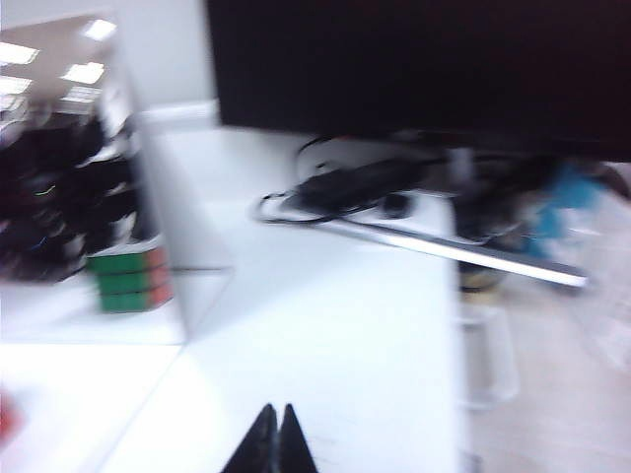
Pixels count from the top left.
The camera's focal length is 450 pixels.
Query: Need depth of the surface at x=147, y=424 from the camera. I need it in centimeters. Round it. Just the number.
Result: 28
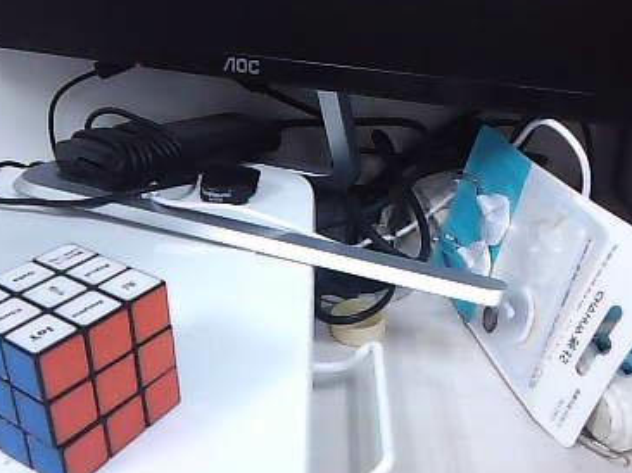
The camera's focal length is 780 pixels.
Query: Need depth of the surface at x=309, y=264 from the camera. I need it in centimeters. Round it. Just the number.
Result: 42
